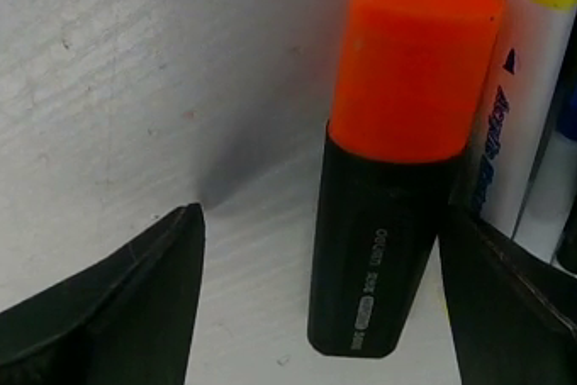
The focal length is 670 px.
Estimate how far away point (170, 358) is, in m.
0.12
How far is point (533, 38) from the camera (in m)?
0.12
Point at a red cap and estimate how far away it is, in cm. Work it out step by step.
Position in the image: (423, 26)
Endpoints: (342, 55), (483, 78)
Span in pixels = sqrt((483 - 342)^2 + (78 - 55)^2) = 143 px
True span ≈ 2.5 cm
Distance from the camera = focal length * true span / span in pixels = 670 * 2.5 / 143 = 11.7 cm
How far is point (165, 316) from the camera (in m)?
0.11
